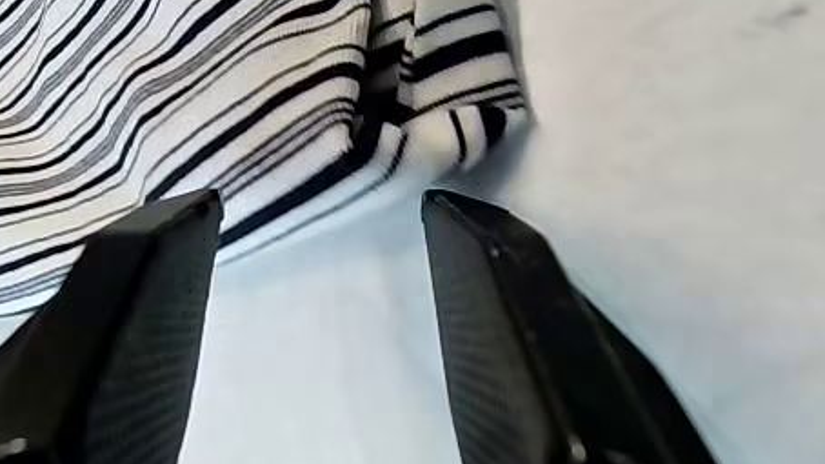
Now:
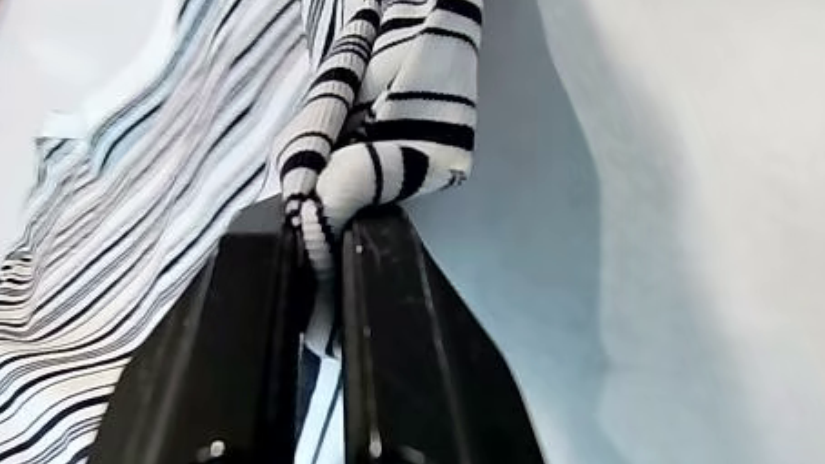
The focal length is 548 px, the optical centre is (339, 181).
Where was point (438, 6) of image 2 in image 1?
moved
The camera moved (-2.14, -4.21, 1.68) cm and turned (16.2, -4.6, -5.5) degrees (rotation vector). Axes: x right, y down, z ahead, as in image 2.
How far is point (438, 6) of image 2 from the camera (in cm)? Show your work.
Match in image 1: it moved, so can't triangulate
Depth by eye ≈ 10.5 cm
